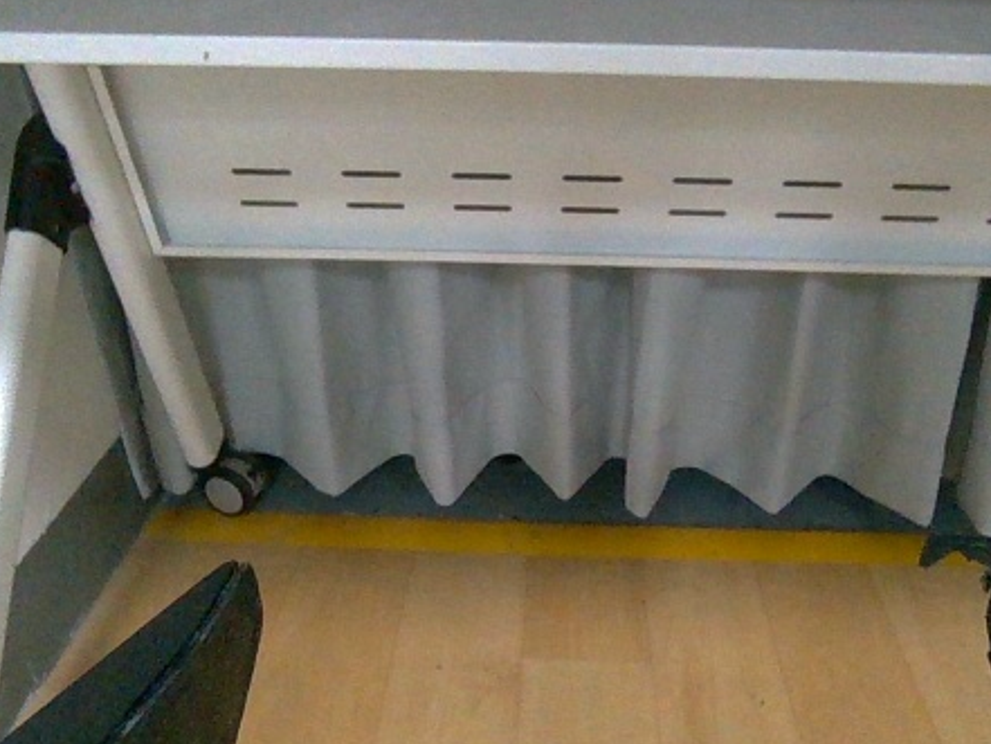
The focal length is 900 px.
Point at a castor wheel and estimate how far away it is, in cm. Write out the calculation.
Pixel: (234, 484)
Endpoints: (203, 484), (268, 484)
Apparent size = 268 − 203 = 65 px
Physical size ≈ 6.7 cm
Depth = focal length × physical size / apparent size = 900 × 6.7 / 65 = 92.8 cm
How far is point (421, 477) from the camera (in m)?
0.925
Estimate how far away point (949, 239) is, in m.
0.767
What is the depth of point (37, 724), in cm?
7.3
